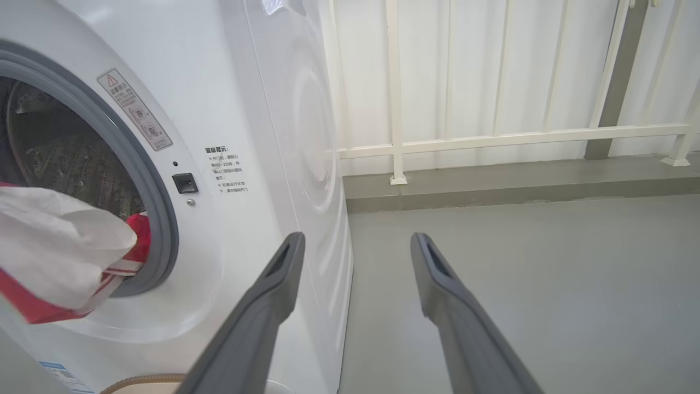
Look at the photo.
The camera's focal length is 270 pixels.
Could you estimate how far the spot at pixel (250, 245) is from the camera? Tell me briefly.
The spot at pixel (250, 245) sits 28.4cm from the camera.

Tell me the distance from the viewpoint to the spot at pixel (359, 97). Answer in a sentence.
Relative to the camera, the spot at pixel (359, 97) sits at a depth of 108.1cm.

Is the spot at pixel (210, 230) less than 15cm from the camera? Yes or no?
No

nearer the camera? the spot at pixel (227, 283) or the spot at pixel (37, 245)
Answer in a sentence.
Of the two, the spot at pixel (227, 283) and the spot at pixel (37, 245), the one nearest the camera is the spot at pixel (37, 245).

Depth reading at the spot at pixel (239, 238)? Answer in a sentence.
The spot at pixel (239, 238) appears at a camera distance of 28.1cm.

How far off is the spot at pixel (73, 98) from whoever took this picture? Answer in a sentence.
The spot at pixel (73, 98) lies at roughly 24.2cm from the camera.

